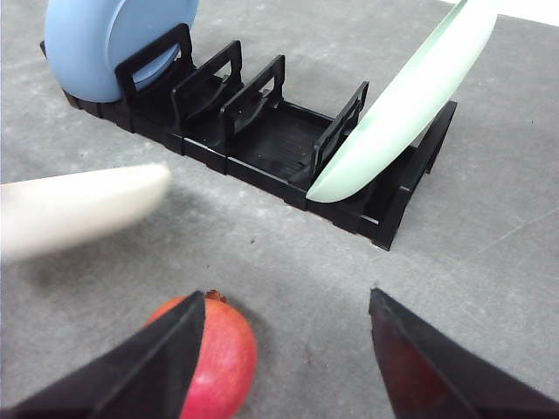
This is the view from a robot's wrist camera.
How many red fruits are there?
There is one red fruit.
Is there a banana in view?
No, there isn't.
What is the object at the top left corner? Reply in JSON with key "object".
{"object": "blue plate"}
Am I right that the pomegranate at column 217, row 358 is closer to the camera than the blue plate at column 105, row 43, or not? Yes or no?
yes
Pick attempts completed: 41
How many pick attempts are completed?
41 attempts
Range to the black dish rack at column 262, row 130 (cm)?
43.1
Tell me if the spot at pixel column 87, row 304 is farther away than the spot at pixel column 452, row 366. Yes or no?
yes
